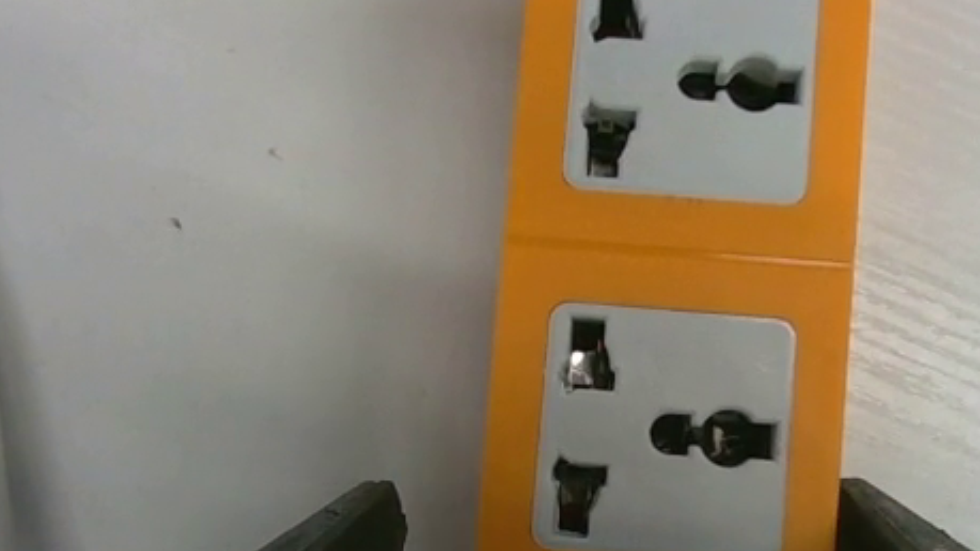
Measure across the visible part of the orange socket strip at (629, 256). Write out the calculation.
True size ≈ 4.7 cm
Edge pixels: (506, 247), (853, 273)
Size in the image = √((853 − 506)² + (273 − 247)²) = 348 px
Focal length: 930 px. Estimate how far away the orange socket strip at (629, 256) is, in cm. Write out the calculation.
Depth = focal length × true size / size in the image = 930 × 4.7 / 348 = 12.6 cm
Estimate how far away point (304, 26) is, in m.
0.160
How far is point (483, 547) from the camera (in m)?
0.124
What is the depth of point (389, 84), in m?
0.160
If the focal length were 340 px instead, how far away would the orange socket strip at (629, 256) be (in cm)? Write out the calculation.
Depth = focal length × true size / size in the image = 340 × 4.7 / 348 = 4.6 cm
